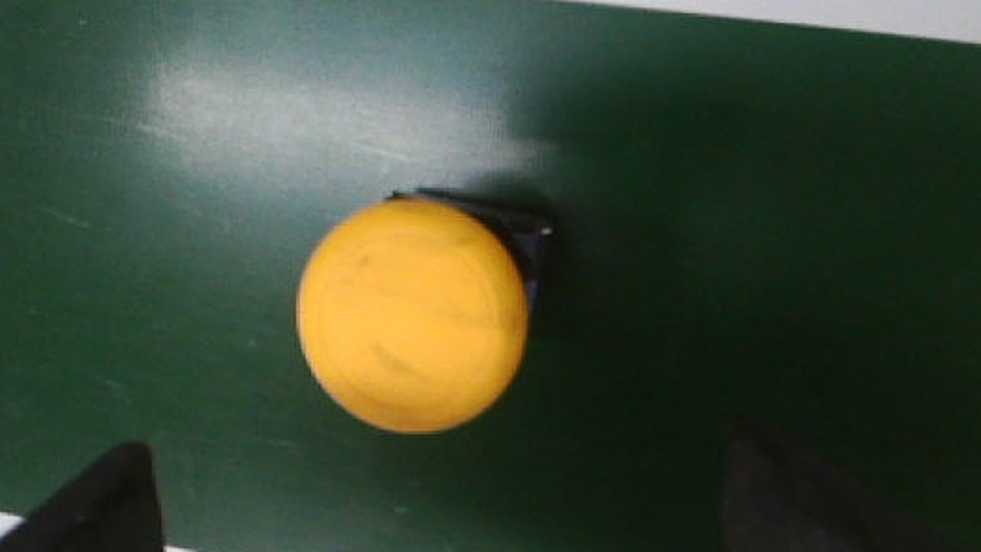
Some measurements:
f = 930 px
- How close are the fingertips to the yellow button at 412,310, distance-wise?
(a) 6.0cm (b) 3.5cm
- (b)
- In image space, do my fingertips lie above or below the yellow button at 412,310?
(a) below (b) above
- (a)
